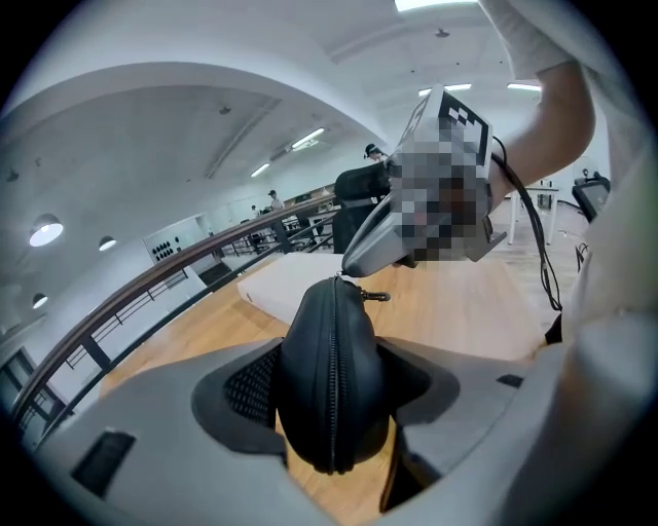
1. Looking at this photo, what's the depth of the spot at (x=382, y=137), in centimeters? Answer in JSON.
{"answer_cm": 297}
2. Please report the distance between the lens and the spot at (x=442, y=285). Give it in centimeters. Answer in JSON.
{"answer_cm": 31}
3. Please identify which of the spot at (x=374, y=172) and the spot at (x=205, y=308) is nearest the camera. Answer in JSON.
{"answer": "spot at (x=205, y=308)"}
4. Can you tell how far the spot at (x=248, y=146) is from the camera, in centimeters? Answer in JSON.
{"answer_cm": 345}
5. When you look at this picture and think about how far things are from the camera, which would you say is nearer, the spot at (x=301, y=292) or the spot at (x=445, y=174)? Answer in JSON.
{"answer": "spot at (x=445, y=174)"}
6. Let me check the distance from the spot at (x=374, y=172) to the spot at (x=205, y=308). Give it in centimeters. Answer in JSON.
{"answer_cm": 87}
